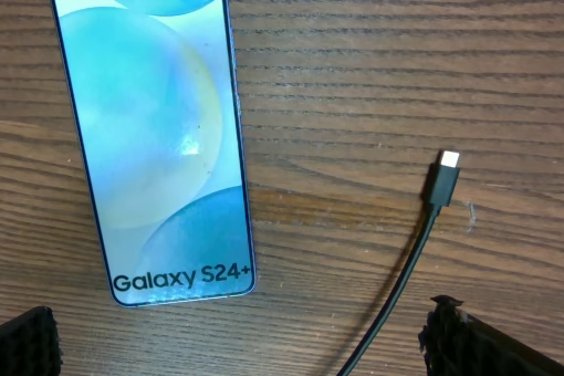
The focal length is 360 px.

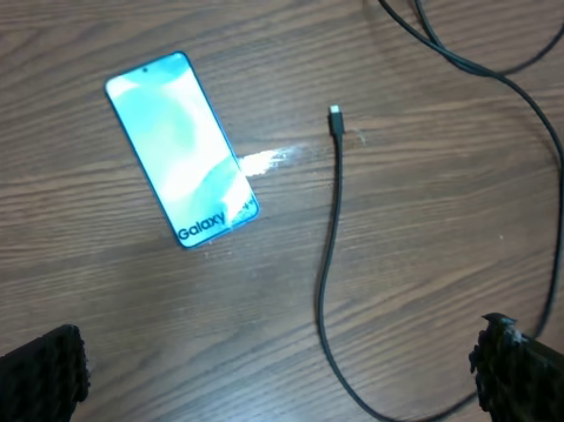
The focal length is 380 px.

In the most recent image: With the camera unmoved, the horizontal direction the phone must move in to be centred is right.
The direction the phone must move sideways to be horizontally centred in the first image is right.
